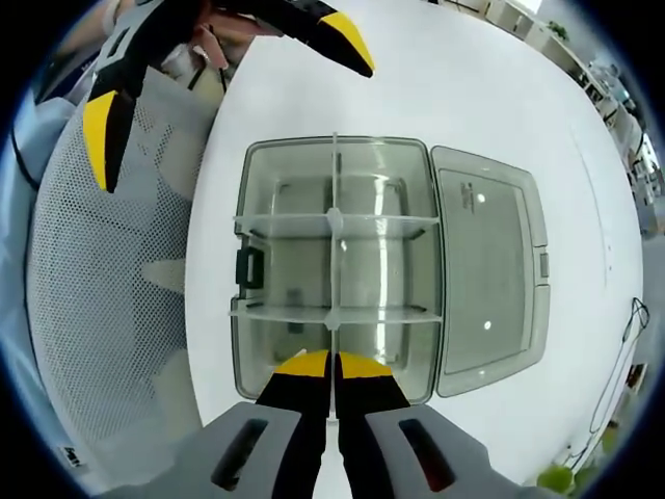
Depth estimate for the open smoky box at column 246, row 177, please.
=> roughly 12.2 centimetres
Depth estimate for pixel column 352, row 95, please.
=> roughly 17.7 centimetres
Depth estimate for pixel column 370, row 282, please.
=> roughly 15.2 centimetres
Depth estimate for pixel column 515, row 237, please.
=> roughly 12.6 centimetres
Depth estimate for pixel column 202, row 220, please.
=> roughly 16.9 centimetres
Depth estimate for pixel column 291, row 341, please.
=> roughly 15.0 centimetres
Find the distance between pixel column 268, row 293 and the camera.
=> roughly 15.5 centimetres
